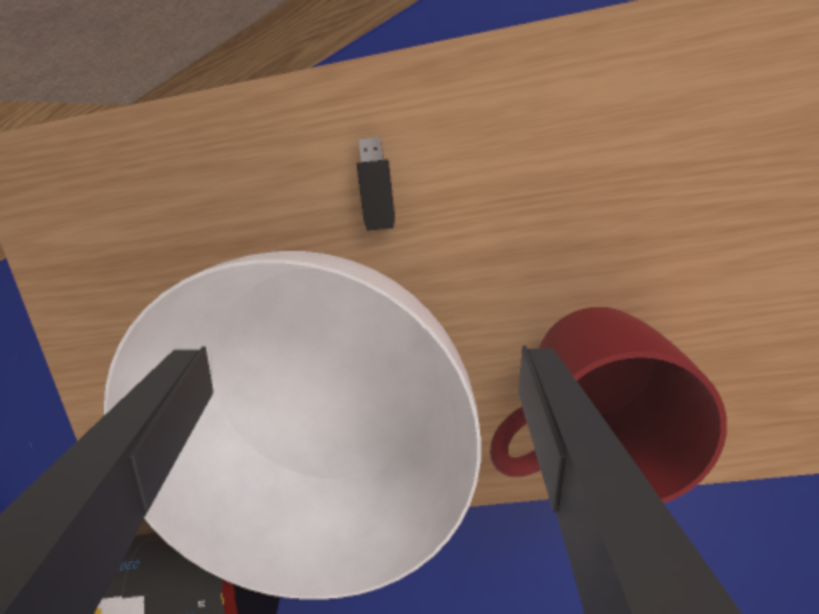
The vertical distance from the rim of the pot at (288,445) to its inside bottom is 3.0 inches.
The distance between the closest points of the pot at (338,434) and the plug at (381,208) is 0.8 inches.
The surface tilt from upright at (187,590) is 52 degrees.
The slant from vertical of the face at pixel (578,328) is 5 degrees.
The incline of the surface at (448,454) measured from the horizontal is 70 degrees.
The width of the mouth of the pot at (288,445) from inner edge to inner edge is 7.2 inches.
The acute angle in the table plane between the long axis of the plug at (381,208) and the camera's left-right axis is 84 degrees.
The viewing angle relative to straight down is 19 degrees.
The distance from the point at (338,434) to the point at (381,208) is 5.8 inches.
